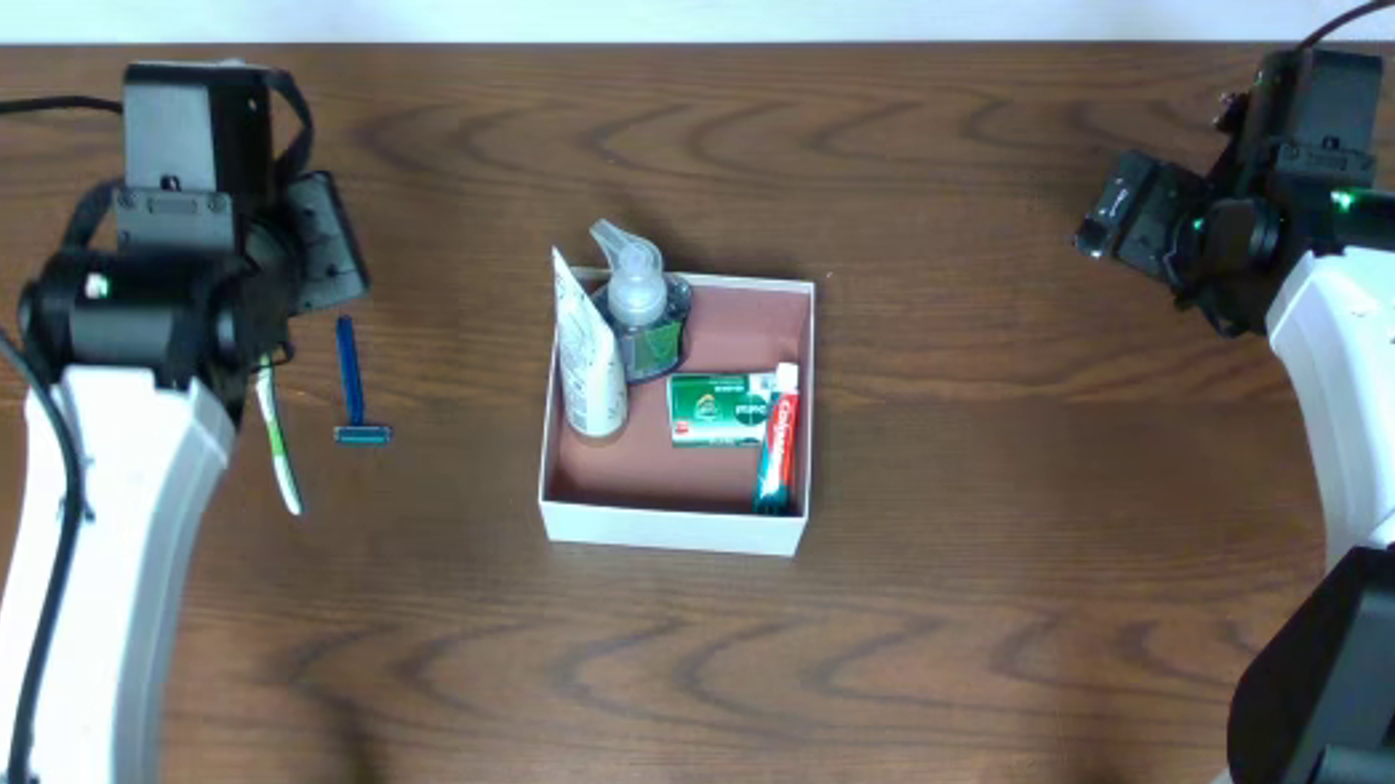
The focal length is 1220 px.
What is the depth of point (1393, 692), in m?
0.46
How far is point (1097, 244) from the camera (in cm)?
78.3
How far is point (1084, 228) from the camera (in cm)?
78.1
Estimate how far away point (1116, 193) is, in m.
0.77
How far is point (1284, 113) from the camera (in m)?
0.64
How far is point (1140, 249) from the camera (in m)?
0.76
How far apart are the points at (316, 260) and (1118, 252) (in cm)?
48.4
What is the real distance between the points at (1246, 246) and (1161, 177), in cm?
17.1
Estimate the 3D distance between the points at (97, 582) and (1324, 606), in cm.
45.6
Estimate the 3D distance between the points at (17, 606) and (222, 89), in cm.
23.1
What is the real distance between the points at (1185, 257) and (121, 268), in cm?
58.8
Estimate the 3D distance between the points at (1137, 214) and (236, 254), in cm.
53.9
